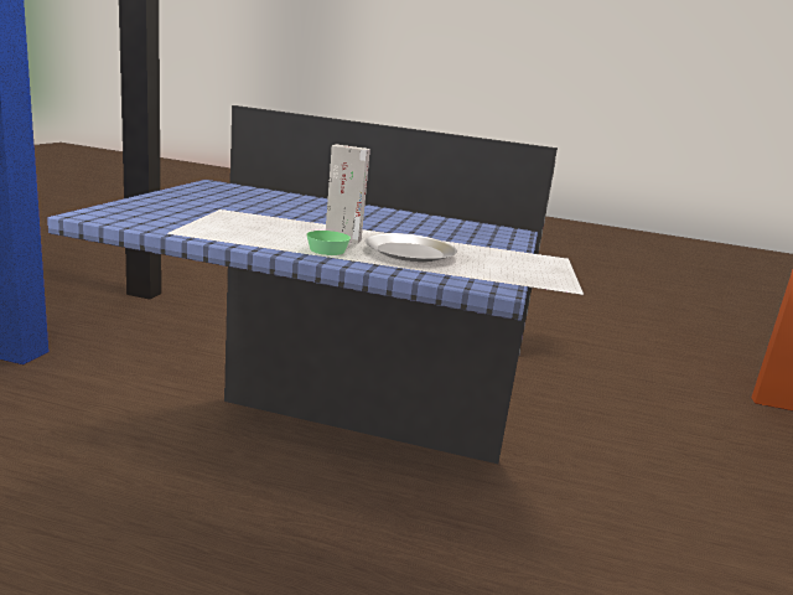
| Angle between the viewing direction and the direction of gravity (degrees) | 71 |
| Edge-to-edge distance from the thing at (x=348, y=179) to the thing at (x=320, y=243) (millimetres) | 37 |
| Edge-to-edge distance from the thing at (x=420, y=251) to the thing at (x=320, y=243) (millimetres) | 32 |
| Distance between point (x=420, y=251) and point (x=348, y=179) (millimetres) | 178 |
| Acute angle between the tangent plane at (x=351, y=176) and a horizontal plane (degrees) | 90 |
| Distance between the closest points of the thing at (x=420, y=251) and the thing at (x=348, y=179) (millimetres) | 16 |
